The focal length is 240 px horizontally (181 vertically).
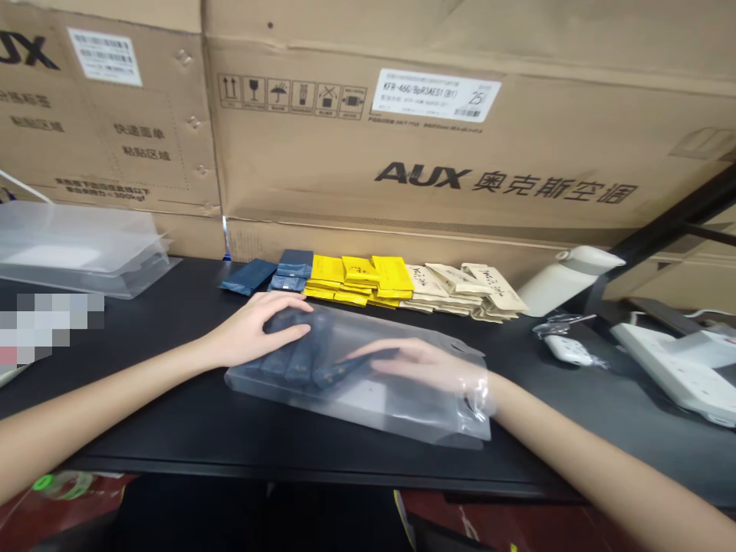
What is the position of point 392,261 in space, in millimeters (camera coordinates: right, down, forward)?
(41, -35, 464)

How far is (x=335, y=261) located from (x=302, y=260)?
71 mm

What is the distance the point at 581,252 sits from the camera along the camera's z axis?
1.559ft

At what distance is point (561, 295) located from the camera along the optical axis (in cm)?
52.2

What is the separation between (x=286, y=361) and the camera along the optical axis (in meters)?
0.23

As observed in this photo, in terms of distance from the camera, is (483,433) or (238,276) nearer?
(483,433)

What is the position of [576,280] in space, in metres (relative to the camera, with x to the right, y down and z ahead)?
(0.340, 0.011, 0.502)

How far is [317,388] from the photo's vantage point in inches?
8.61

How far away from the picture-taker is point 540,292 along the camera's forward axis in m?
0.53

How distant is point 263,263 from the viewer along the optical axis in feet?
1.38

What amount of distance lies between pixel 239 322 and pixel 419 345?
197mm

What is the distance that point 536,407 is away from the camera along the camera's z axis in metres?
0.27

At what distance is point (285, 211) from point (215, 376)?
1.097 feet

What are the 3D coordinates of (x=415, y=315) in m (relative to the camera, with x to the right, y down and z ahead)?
(0.078, 0.090, 0.449)

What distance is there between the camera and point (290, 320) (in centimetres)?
28.8

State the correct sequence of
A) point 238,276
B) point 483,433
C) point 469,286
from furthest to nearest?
point 469,286 > point 238,276 > point 483,433

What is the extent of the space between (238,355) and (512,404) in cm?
26.2

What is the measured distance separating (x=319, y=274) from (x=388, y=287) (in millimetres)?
116

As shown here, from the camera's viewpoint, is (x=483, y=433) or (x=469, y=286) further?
(x=469, y=286)

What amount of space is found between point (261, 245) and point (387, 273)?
24.7 cm

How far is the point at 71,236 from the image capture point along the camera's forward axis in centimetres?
23.9

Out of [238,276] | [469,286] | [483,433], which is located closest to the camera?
[483,433]
